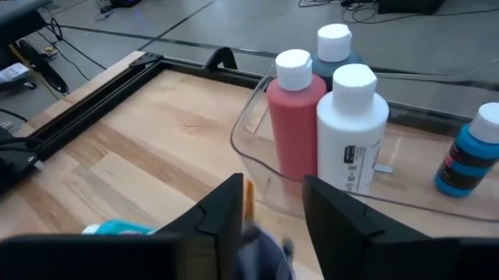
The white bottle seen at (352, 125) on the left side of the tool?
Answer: no
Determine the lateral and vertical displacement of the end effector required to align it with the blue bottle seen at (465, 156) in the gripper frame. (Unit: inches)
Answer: 7.1 inches to the right, 1.3 inches down
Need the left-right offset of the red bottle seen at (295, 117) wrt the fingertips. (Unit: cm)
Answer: 2.6 centimeters to the right
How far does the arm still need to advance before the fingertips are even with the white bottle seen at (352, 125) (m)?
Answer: 0.067 meters
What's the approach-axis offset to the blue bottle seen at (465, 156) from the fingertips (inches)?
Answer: 4.2 inches
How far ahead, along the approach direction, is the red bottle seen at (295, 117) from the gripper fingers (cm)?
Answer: 10.1 centimeters
